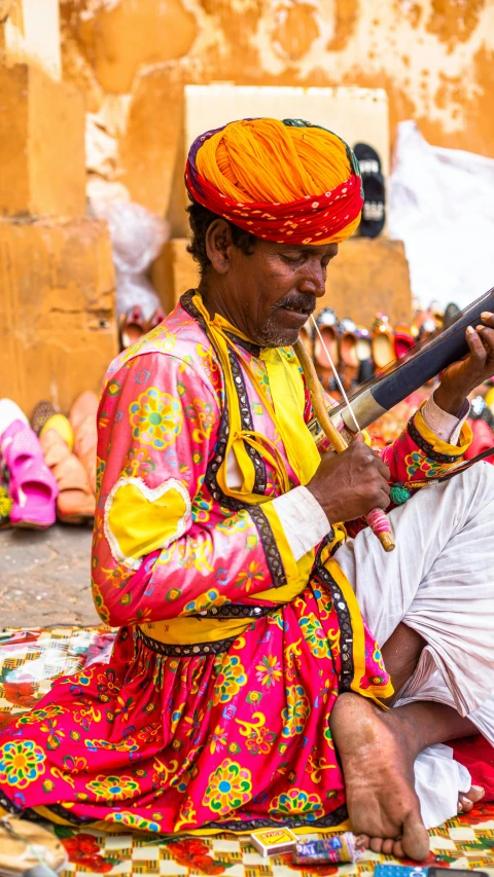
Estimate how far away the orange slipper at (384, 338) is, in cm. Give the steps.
Edges: (379, 312), (382, 370)
Real size across the view: about 33.0 cm
Size in pixels = sqrt((382 - 379)^2 + (370 - 312)^2) = 58 px
Focal length: about 1030 px
Distance = focal length * real size / size in pixels = 1030 * 33.0 / 58 = 586.0 cm
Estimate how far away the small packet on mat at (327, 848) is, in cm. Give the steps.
Edges: (293, 856), (361, 850)
Real size across the view: about 13.0 cm
Size in pixels = sqrt((361 - 293)^2 + (856 - 850)^2) = 68 px
Distance = focal length * real size / size in pixels = 1030 * 13.0 / 68 = 196.9 cm
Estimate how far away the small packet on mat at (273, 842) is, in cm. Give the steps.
Edges: (252, 845), (296, 836)
Real size across the view: about 8.8 cm
Size in pixels = sqrt((296 - 252)^2 + (845 - 836)^2) = 45 px
Distance = focal length * real size / size in pixels = 1030 * 8.8 / 45 = 201.4 cm
